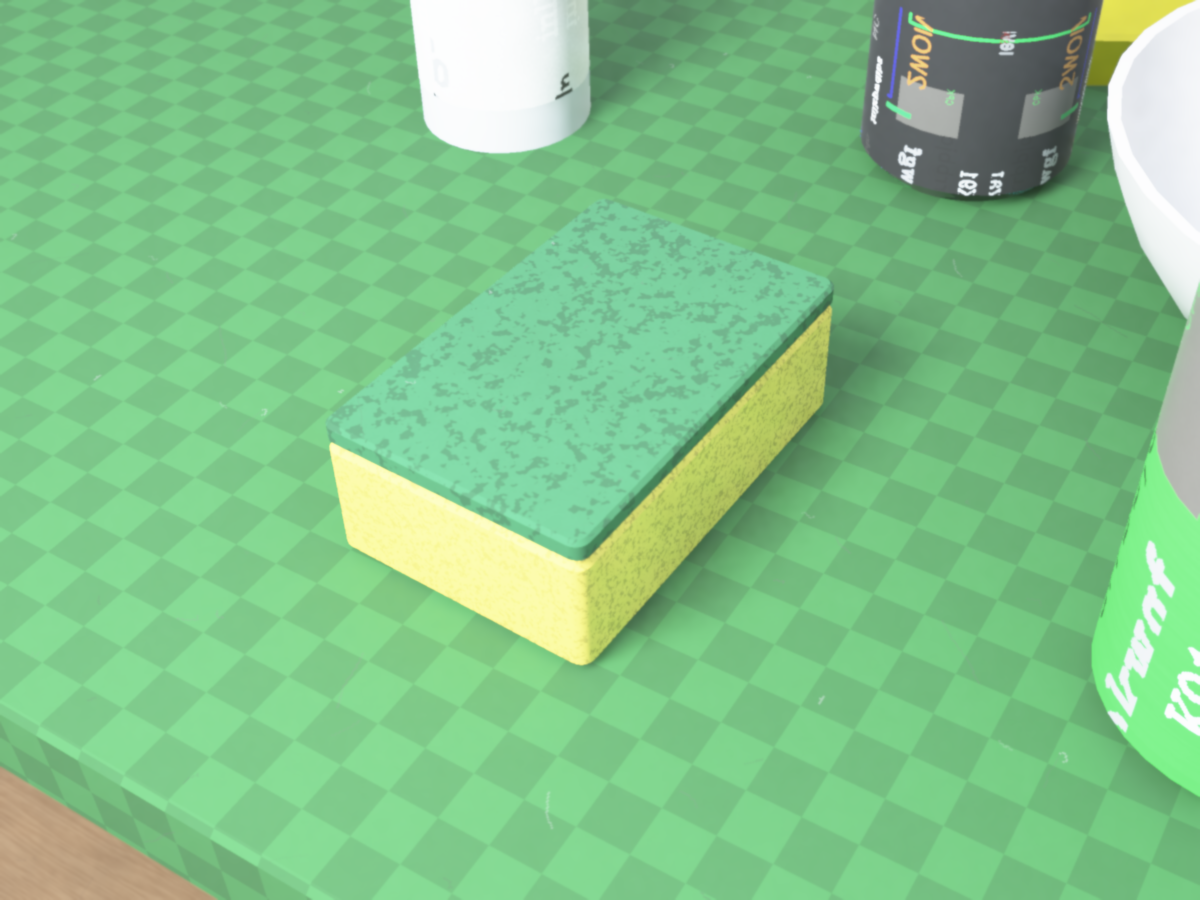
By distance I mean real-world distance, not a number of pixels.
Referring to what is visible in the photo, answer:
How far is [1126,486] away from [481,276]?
0.605 feet

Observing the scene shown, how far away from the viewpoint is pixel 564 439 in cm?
32.2

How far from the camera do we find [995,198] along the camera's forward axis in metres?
0.454

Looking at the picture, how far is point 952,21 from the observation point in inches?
16.33

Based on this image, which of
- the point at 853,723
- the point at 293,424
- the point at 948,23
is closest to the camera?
the point at 853,723

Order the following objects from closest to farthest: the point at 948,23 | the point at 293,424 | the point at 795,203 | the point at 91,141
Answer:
1. the point at 293,424
2. the point at 948,23
3. the point at 795,203
4. the point at 91,141

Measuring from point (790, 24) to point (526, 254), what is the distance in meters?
0.167

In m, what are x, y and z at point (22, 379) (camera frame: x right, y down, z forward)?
(-0.154, -0.019, 0.403)

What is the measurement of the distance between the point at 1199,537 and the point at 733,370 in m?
0.111

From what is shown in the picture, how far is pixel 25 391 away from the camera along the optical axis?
0.399 meters

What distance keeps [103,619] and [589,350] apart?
125 mm

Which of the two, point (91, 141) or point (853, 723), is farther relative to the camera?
point (91, 141)

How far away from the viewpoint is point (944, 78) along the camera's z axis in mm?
426

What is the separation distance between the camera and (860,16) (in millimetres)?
547

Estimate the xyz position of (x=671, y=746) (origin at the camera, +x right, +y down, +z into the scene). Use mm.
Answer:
(15, 61, 309)

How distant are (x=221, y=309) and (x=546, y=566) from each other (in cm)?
16.3

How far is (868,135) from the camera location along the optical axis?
18.21 inches

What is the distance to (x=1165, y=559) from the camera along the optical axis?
0.273 m

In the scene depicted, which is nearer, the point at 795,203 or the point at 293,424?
the point at 293,424

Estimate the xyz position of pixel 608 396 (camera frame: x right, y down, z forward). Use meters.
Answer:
(0.002, -0.012, 0.332)

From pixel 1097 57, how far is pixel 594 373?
257 mm

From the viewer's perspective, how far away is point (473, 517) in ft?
1.034

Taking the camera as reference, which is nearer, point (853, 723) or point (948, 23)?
point (853, 723)
